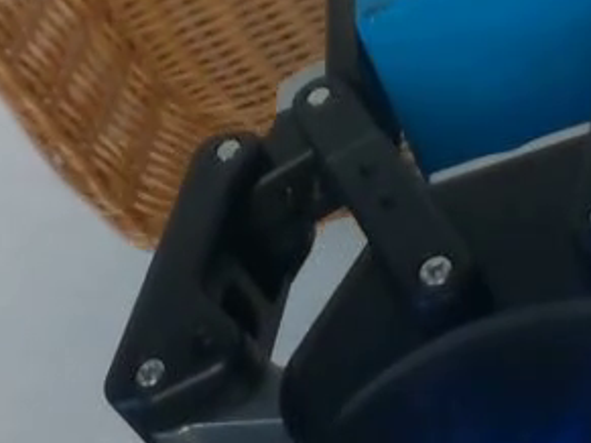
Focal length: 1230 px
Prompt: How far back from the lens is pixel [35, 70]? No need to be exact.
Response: The depth is 48 cm.

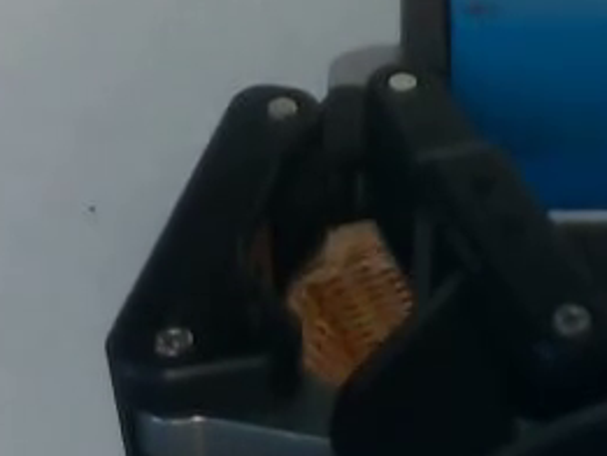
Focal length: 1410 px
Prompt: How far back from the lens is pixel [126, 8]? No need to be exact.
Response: The depth is 53 cm.

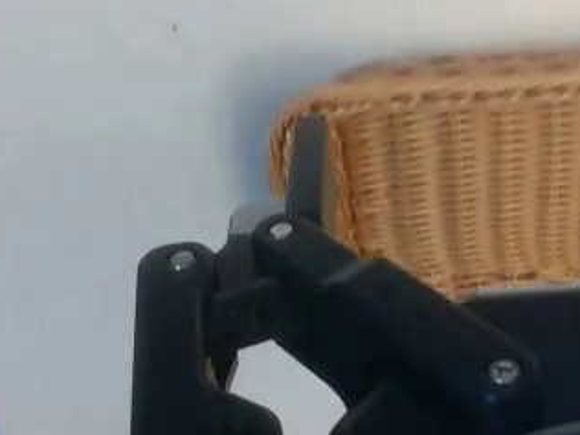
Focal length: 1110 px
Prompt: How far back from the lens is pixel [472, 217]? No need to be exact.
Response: The depth is 61 cm.

